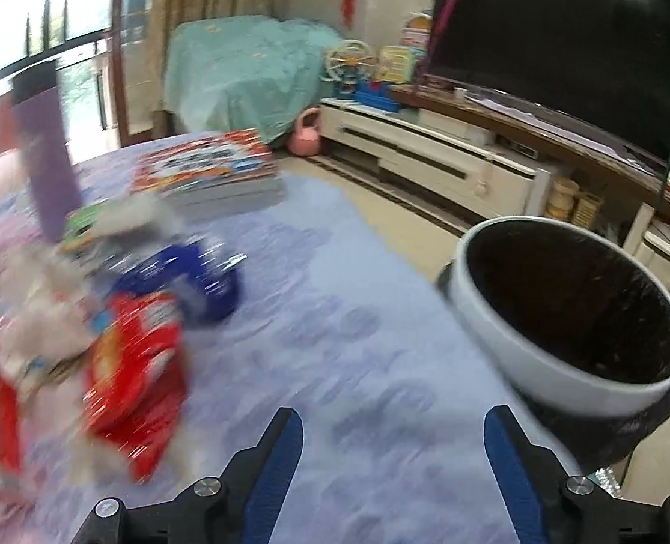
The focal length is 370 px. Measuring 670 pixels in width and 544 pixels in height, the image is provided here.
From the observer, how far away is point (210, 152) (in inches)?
14.49

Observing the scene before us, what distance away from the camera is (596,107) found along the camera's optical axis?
969mm

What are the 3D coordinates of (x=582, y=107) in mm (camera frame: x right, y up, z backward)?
(835, 625, -1014)

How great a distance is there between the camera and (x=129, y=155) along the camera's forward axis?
48.5 centimetres

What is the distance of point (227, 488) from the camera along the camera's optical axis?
70mm

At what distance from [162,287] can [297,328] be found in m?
0.077

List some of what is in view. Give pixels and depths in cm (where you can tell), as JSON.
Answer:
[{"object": "blue wrapper", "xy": [190, 281], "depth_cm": 18.2}, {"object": "white bin", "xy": [514, 341]}, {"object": "red wrapper", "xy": [139, 371]}, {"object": "low white cabinet", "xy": [436, 155], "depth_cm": 137.4}, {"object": "lavender tablecloth", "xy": [364, 329], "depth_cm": 19.0}, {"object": "large TV", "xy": [586, 47], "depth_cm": 90.1}]

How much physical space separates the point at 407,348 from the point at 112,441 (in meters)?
0.149

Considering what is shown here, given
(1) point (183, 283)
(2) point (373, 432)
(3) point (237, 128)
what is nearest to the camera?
(2) point (373, 432)

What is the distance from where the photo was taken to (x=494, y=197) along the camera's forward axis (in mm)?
1226

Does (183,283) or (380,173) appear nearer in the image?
(183,283)

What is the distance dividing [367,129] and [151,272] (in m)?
1.623

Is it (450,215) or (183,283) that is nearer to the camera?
(183,283)

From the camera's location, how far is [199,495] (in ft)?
0.218

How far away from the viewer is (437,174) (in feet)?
4.608

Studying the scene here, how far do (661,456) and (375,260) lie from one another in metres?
0.798

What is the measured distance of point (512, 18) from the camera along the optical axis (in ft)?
3.480

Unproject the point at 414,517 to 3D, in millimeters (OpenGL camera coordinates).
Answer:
(26, -88, -110)
